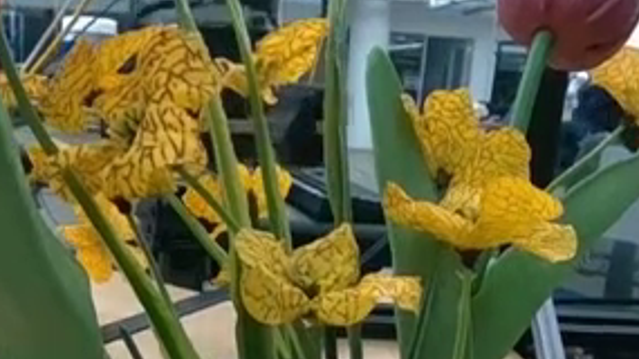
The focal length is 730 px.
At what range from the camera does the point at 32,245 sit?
0.324 ft

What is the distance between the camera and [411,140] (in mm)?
155

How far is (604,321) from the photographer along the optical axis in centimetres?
88.0

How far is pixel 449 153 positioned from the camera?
0.495 feet

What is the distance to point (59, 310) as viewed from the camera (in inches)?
4.07

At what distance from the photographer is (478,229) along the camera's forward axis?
0.133 meters

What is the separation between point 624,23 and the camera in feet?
0.579
